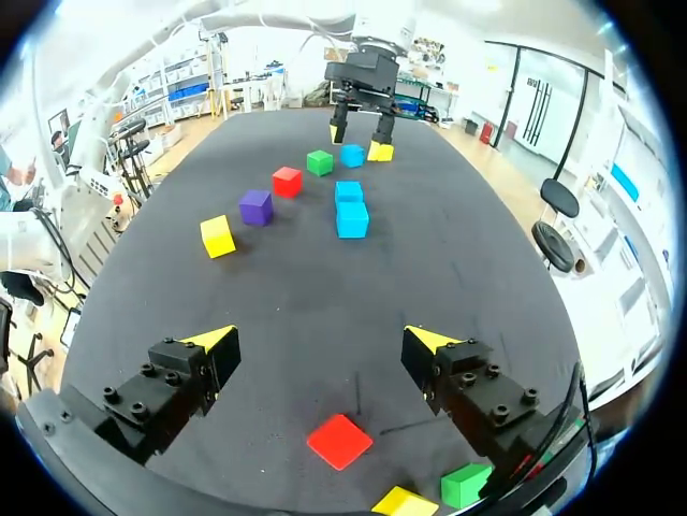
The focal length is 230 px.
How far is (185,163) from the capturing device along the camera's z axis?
1.252ft

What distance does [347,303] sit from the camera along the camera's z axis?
203 mm

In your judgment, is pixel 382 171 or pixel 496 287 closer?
pixel 496 287

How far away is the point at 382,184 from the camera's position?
343 mm

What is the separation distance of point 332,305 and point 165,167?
9.177 ft

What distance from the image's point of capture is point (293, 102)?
343.7 centimetres

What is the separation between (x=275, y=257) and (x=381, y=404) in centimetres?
17.4

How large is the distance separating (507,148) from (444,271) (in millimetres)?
4845

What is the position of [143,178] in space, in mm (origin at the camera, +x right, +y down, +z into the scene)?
(-1246, -478, 1094)

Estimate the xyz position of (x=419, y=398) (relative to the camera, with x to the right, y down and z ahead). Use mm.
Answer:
(73, 120, 143)

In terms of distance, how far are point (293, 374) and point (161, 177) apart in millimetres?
2570

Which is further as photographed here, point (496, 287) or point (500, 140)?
point (500, 140)

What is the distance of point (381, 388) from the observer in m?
0.151

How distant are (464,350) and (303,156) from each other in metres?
0.404

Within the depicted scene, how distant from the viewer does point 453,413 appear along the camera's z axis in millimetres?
50

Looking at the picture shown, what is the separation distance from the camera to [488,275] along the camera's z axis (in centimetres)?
23.0

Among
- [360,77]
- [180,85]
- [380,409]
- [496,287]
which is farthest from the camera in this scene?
[180,85]

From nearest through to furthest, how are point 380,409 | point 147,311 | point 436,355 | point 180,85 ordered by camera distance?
point 436,355 → point 380,409 → point 147,311 → point 180,85

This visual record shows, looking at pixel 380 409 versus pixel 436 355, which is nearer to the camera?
pixel 436 355

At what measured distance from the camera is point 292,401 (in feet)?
0.463

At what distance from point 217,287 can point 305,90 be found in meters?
4.256

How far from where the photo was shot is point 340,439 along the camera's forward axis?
0.101m

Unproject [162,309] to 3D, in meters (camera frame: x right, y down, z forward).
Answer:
(-0.168, 0.060, 0.179)
